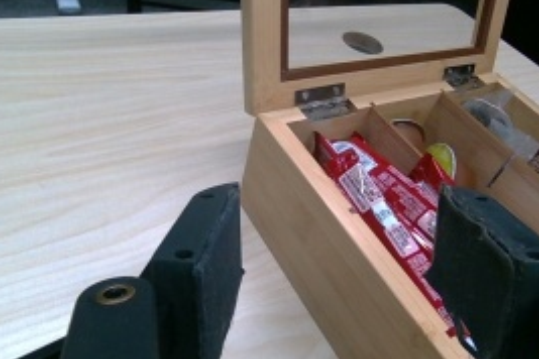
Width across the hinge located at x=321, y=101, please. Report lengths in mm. 21
